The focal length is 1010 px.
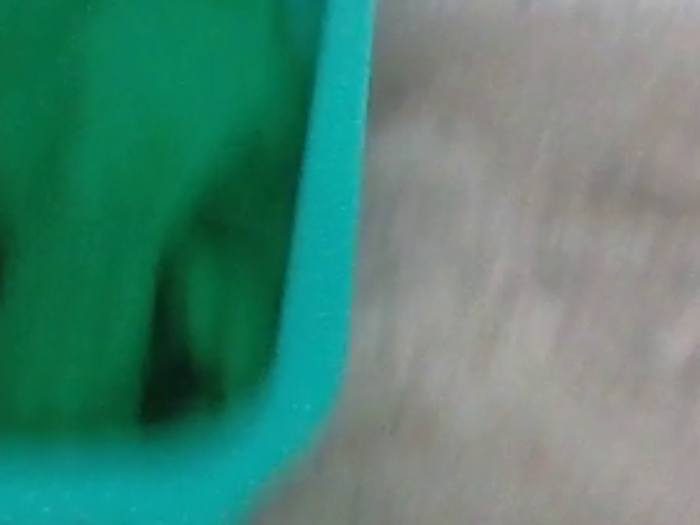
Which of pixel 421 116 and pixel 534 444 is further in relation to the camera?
pixel 421 116

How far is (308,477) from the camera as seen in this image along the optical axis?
0.30 m

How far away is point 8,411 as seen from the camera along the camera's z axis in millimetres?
266

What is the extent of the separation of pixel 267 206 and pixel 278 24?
7.7cm

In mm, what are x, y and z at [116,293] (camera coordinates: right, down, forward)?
(-58, 8, 264)

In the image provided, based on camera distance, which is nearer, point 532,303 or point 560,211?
point 532,303

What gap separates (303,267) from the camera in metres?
0.22

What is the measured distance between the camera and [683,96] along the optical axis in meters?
0.41

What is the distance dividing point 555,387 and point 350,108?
121mm

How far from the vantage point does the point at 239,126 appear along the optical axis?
0.29m

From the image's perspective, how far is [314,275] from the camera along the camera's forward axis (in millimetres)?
216

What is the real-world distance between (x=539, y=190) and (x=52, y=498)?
238 millimetres

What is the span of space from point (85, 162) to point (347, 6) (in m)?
0.08

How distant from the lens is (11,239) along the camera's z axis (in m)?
0.28

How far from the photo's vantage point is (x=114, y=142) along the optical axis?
27.3cm

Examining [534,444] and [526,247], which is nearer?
[534,444]

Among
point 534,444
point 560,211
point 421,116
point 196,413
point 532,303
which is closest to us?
point 196,413

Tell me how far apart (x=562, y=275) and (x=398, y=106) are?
0.367ft

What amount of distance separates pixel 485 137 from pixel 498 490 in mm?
159

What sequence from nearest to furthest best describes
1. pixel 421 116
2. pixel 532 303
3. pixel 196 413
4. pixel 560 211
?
pixel 196 413, pixel 532 303, pixel 560 211, pixel 421 116

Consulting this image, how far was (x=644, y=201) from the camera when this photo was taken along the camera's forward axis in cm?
37.1

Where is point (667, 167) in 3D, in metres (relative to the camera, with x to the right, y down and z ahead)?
(0.125, -0.037, 0.382)

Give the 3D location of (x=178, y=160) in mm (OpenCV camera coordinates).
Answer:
(-44, -27, 273)
